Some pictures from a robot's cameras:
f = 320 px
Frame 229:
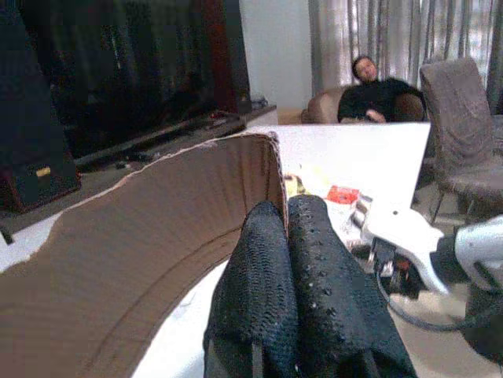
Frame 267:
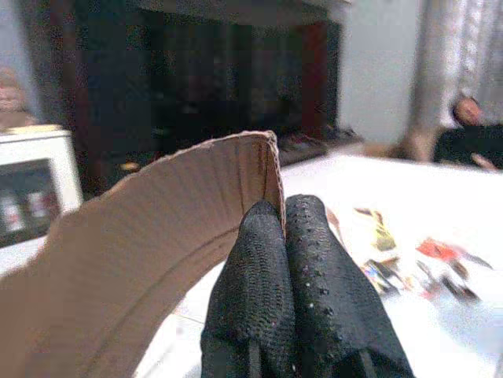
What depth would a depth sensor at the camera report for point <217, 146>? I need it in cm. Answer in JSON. {"value_cm": 11.8}
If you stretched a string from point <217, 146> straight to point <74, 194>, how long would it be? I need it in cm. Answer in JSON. {"value_cm": 100.0}
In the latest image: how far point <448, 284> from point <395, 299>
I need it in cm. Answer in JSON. {"value_cm": 8.5}
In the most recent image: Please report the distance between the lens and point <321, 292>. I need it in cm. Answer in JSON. {"value_cm": 5.9}
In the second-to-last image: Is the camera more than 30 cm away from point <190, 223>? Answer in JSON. {"value": false}
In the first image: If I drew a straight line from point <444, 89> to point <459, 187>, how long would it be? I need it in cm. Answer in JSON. {"value_cm": 37.1}
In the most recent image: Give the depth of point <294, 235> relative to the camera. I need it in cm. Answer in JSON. {"value_cm": 7.5}
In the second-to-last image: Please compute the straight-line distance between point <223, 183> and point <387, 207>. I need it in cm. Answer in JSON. {"value_cm": 22.2}
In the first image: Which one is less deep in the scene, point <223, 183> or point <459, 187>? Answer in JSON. {"value": "point <223, 183>"}
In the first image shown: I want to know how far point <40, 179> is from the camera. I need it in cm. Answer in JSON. {"value_cm": 102.0}
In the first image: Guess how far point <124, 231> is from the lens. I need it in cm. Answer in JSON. {"value_cm": 15.2}
